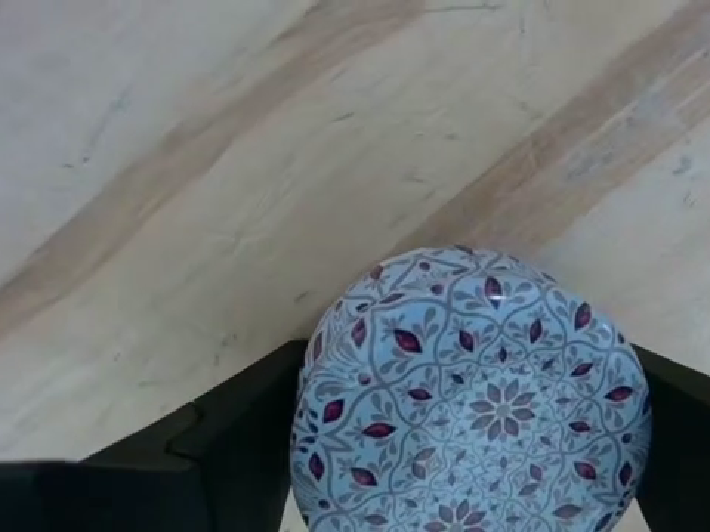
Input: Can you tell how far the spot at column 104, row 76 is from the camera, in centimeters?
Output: 9.4 cm, roughly.
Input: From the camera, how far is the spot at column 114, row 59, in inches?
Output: About 3.7 in.
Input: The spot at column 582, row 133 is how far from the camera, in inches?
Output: Somewhere near 3.8 in.
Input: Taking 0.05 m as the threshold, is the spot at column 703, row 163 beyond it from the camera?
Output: Yep
